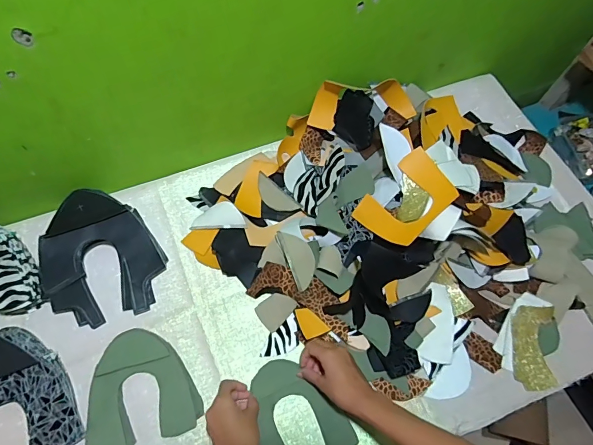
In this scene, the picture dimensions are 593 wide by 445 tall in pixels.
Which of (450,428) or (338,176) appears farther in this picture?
(338,176)

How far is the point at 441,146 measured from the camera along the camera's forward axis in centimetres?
68.7

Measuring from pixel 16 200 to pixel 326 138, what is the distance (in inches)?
22.32

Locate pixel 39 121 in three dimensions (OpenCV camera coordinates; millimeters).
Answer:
(-362, -142, 534)

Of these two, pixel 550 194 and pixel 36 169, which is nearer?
pixel 36 169

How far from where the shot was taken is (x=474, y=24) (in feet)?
2.458

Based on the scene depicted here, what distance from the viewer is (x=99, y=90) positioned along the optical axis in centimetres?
54.3

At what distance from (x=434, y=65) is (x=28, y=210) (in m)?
0.844

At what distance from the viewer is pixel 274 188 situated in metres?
0.733

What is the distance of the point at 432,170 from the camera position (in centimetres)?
63.7

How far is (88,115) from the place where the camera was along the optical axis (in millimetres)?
565

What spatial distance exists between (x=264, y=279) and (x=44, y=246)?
0.369m

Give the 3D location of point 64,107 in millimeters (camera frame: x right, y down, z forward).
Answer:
(-328, -163, 536)

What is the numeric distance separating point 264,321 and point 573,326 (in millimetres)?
516

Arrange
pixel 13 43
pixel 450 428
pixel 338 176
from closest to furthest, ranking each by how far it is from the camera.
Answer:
pixel 13 43 → pixel 450 428 → pixel 338 176

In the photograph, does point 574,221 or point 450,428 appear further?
point 574,221

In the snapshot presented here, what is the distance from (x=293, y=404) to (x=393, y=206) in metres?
0.356

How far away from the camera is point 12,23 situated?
1.380 feet

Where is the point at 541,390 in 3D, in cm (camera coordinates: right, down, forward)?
(38.1, 26.1, 61.6)

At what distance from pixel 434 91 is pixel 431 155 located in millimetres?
269

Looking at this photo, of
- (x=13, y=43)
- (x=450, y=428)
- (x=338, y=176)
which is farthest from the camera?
(x=338, y=176)

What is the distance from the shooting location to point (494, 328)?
66.1 centimetres

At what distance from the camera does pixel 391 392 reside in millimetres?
609
